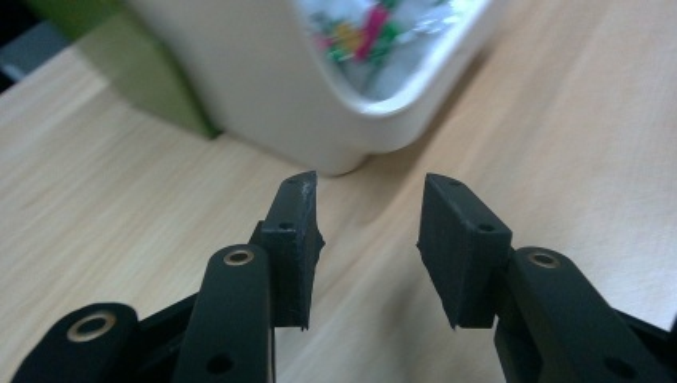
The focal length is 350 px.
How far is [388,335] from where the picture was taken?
0.12m

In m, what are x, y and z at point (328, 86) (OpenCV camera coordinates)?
(-0.003, -0.032, 0.105)

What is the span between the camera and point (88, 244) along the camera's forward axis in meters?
0.20

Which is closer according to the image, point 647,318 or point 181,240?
point 647,318

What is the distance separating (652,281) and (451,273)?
0.259 ft

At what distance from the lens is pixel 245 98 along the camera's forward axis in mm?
154

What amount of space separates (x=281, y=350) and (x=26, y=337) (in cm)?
14.1

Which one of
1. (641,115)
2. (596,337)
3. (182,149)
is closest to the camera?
(596,337)

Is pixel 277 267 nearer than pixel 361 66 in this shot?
Yes

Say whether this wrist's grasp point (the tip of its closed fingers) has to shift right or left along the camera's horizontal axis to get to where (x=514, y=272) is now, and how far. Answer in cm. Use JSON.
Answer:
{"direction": "right", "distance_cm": 2.5}

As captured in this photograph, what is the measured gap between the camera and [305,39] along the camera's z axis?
0.09 meters

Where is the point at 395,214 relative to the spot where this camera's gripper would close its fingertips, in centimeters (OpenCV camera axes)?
(1.5, 0.3, 3.8)

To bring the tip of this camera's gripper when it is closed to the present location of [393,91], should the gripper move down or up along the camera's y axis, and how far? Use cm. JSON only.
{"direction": "up", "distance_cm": 3.9}

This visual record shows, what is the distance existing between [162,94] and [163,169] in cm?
4.7

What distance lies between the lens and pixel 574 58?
173 mm

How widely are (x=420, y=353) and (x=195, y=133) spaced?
18.9 centimetres

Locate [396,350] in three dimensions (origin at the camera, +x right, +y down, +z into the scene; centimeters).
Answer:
(2.0, 5.5, 12.0)

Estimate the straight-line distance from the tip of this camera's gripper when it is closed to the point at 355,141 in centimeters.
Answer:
2.7

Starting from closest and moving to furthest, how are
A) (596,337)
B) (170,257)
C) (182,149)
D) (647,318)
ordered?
1. (596,337)
2. (647,318)
3. (170,257)
4. (182,149)

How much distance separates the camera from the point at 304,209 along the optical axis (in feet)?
0.28

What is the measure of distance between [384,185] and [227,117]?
0.307ft

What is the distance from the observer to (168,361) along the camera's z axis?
0.06 meters

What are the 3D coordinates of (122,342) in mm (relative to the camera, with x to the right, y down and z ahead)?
(-32, 23, 52)

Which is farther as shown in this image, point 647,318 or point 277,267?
point 647,318

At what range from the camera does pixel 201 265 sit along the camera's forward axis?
0.17 meters

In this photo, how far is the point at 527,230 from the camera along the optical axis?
0.13 m

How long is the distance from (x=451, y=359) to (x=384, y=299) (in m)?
0.03
